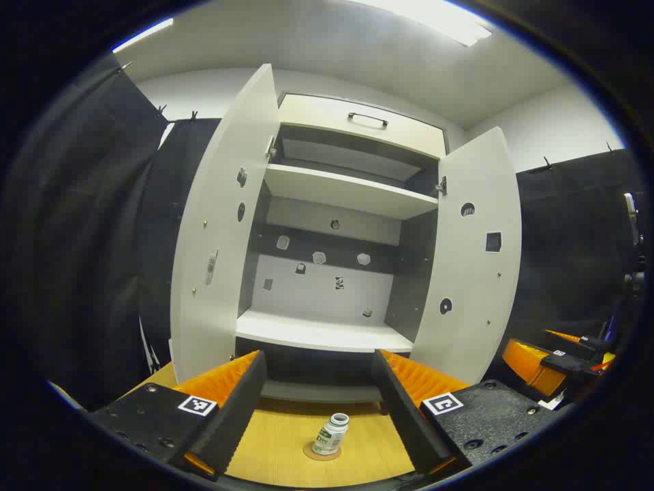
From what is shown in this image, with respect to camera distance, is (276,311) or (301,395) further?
(276,311)

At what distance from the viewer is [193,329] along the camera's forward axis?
225 millimetres

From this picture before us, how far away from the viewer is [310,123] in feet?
1.680

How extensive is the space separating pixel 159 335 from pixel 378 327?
1.011 m

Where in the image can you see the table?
(281,443)

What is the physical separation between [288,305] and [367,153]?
0.631m

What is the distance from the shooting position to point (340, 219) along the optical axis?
778mm

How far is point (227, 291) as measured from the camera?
365mm

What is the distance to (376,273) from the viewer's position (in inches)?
30.58

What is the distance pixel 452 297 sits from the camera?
413 mm

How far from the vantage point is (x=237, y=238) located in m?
0.384

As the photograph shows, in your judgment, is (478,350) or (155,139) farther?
(155,139)

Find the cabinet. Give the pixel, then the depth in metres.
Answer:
(336, 273), 0.761 metres

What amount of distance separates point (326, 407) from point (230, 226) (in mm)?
649

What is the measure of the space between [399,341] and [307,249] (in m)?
0.459

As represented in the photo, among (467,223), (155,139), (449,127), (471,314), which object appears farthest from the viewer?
(449,127)

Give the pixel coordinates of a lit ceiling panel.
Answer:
(431, 20)

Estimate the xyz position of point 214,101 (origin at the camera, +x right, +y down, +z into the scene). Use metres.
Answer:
(-0.674, -0.998, 0.916)

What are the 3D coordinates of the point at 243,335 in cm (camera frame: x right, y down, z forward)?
(-19.7, 24.3, 45.0)

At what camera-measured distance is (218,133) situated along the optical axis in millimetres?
228
